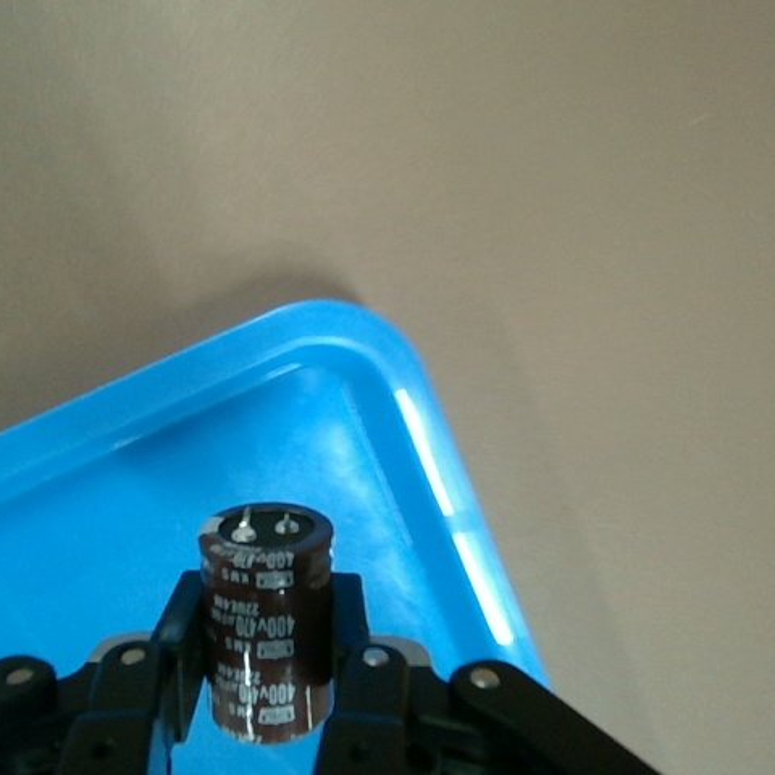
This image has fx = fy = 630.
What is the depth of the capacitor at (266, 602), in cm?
13.3
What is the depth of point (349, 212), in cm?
21.9
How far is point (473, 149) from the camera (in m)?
0.220
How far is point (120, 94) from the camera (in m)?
0.204
